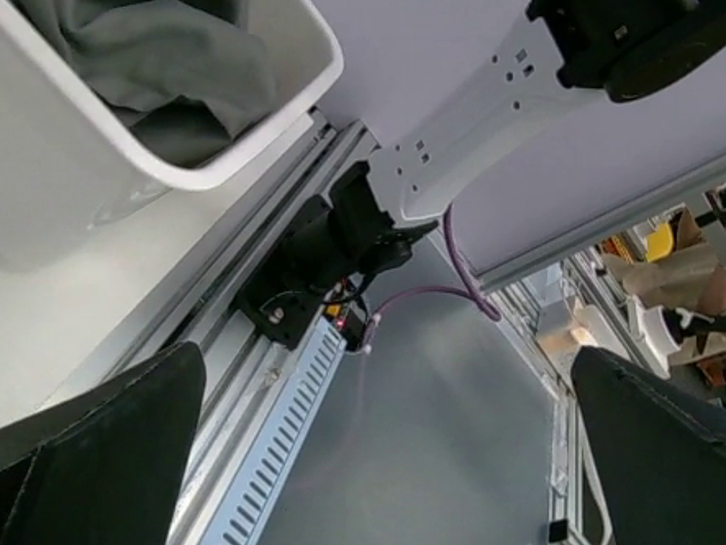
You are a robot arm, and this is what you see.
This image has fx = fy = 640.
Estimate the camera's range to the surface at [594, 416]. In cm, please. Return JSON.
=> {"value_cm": 13.3}
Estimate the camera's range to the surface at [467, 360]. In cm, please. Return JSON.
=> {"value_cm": 80.8}
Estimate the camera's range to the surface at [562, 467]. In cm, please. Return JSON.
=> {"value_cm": 88.3}
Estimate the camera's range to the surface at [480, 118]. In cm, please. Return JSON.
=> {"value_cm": 42.2}
